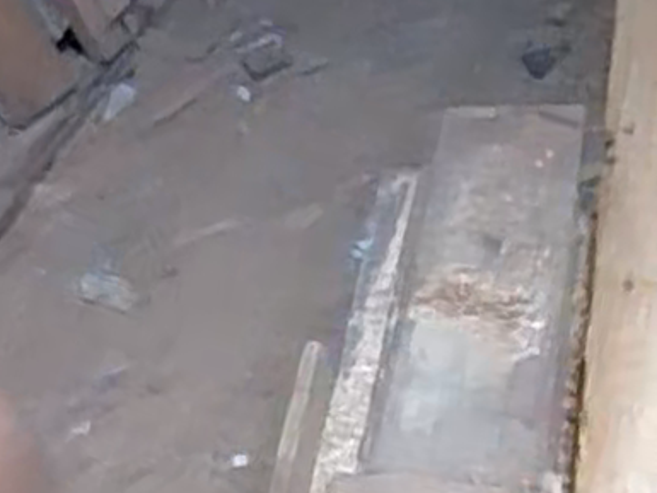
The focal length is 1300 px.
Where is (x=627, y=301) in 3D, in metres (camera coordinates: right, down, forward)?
(0.212, 0.039, 0.921)

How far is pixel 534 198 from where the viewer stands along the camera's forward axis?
3.087 ft

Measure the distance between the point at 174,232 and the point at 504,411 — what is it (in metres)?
1.188

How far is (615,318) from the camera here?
3.005 feet

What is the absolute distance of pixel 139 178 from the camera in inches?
79.23

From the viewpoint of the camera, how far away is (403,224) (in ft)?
3.091

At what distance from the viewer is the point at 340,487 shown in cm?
79.0

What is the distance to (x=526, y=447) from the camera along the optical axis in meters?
0.781

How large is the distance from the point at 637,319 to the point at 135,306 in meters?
1.061

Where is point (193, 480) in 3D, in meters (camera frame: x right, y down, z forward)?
(-0.171, 0.297, 1.641)

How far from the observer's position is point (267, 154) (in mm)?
2000

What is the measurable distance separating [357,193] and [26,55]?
22.86 inches

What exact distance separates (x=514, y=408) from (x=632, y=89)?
0.402 meters

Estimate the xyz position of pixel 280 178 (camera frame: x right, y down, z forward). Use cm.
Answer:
(-7.1, -10.2, 195.7)

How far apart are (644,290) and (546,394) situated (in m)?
0.156

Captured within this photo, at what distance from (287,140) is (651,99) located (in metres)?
0.992

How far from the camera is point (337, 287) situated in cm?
180.2

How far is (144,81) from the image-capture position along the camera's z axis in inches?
83.33
